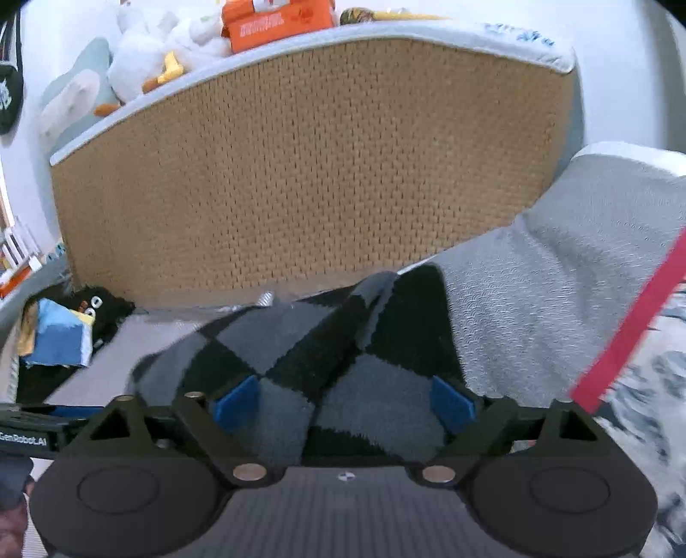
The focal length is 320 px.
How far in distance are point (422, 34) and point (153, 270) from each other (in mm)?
678

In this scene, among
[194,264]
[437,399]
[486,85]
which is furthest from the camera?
[194,264]

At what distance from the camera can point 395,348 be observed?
16.5cm

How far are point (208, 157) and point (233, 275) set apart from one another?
0.731 feet

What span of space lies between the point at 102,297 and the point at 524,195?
85.0cm

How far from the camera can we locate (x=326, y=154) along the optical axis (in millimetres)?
469

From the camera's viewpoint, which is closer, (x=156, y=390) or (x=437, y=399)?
(x=437, y=399)

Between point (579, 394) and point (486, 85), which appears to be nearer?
point (579, 394)

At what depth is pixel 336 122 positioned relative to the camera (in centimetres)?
44.5

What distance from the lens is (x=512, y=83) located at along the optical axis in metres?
0.375

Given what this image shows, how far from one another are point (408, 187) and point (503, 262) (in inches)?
8.63

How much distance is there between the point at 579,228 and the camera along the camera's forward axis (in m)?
0.266

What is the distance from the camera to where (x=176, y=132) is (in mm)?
468

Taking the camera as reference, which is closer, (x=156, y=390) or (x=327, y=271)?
(x=156, y=390)

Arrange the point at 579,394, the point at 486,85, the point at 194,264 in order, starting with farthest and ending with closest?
the point at 194,264 > the point at 486,85 > the point at 579,394

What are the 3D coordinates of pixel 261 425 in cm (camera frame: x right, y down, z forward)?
(-3.5, 5.1, 12.7)

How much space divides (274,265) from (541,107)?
0.551 meters

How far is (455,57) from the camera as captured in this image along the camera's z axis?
1.212 ft

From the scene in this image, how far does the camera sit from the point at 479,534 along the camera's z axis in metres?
0.038

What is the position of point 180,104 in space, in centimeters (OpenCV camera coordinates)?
(-29.3, -36.4, 44.2)

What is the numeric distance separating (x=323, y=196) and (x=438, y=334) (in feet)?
1.268

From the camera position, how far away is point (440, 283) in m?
0.187

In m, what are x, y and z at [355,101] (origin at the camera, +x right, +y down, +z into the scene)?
(0.021, -0.317, 0.427)
